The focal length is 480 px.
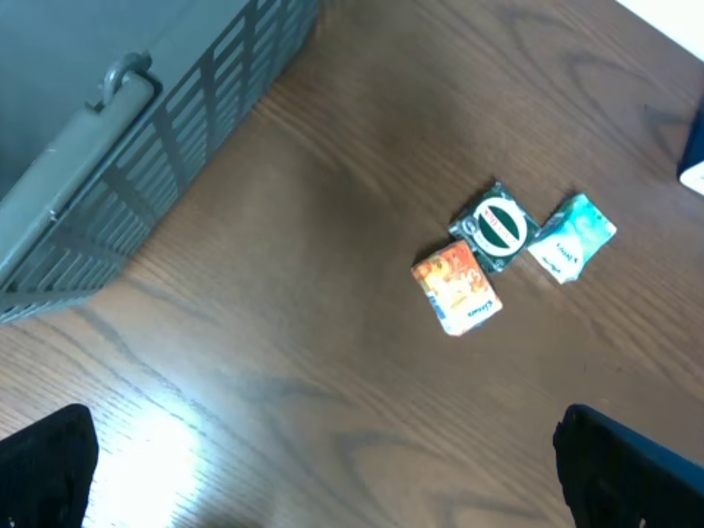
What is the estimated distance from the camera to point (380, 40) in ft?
1.59

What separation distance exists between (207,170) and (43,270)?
0.717 feet

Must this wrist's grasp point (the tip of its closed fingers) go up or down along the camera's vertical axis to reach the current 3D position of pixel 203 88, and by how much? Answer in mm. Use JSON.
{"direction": "up", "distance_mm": 128}

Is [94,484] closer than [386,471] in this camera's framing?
Yes

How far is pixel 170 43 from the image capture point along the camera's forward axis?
0.665 ft

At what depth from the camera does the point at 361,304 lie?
44.7cm

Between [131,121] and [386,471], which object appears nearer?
[131,121]

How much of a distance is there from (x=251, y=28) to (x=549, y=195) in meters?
0.36

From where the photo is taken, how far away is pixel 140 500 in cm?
38.5

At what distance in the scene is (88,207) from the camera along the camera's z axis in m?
0.22

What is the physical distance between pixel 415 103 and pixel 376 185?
9.7 cm

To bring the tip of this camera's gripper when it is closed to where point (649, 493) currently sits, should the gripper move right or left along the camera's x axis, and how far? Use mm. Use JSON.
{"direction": "right", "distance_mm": 49}

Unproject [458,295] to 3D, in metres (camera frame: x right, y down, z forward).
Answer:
(0.094, 0.028, 0.435)

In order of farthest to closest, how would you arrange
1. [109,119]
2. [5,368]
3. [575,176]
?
[575,176], [5,368], [109,119]

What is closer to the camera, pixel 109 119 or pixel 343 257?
pixel 109 119

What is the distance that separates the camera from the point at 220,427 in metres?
0.41

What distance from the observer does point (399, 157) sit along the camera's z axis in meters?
0.47

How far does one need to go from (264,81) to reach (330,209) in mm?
127

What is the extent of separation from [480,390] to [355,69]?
13.24 inches

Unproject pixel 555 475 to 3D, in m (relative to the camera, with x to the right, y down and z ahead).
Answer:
(0.194, 0.204, 0.468)

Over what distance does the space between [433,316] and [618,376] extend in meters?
0.20

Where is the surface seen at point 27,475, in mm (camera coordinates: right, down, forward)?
(-53, 35, 74)

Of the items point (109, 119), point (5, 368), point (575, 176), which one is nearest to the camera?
point (109, 119)

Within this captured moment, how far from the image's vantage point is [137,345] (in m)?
0.40

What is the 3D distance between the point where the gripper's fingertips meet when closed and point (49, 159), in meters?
0.15

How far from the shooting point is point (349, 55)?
47.5 cm

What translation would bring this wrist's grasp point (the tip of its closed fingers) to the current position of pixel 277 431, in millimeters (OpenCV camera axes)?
(-59, 115, 323)
